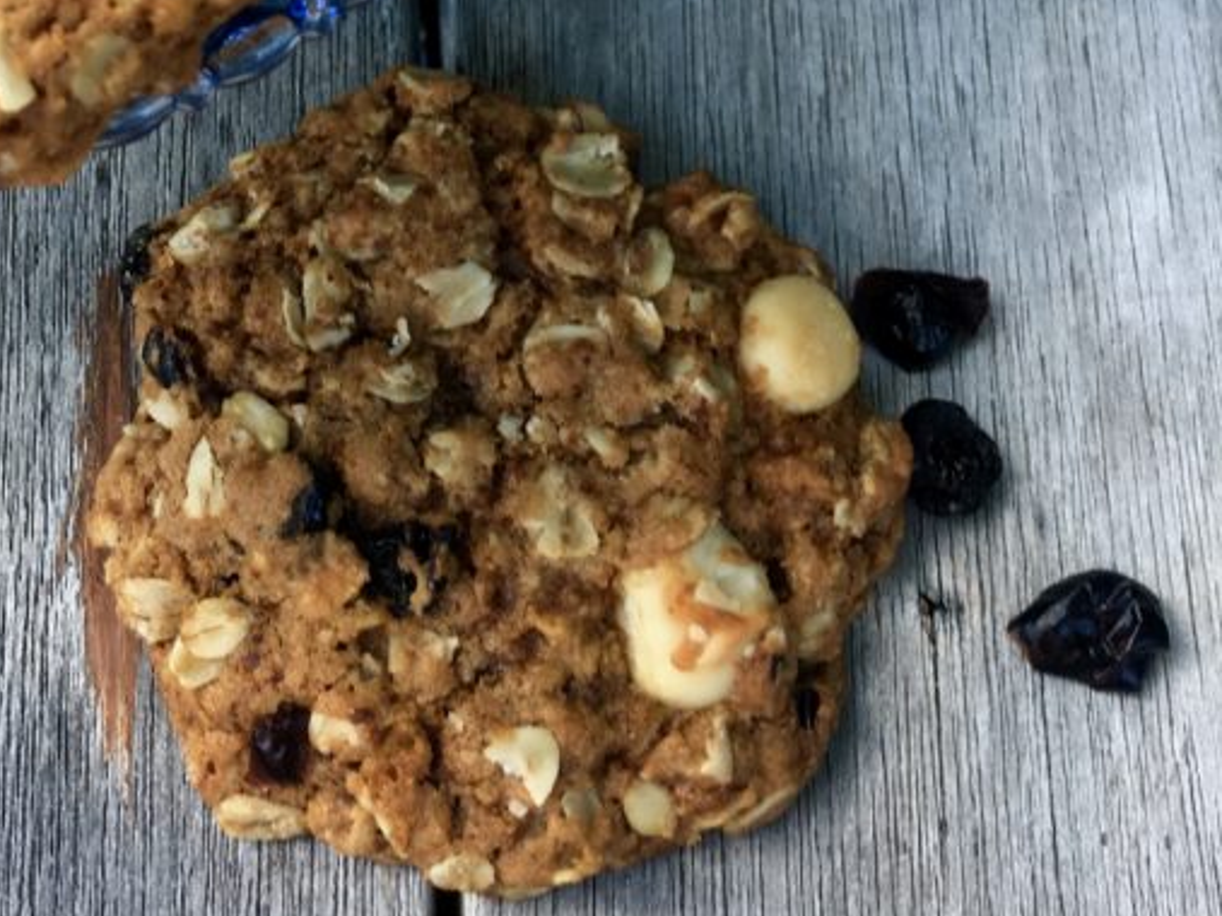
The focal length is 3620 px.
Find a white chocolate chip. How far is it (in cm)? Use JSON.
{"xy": [695, 620], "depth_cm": 32.0}
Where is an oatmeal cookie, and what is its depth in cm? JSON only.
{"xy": [492, 492], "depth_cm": 32.4}
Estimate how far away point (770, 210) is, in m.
0.351
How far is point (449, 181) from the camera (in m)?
0.334
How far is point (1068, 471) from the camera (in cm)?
34.3
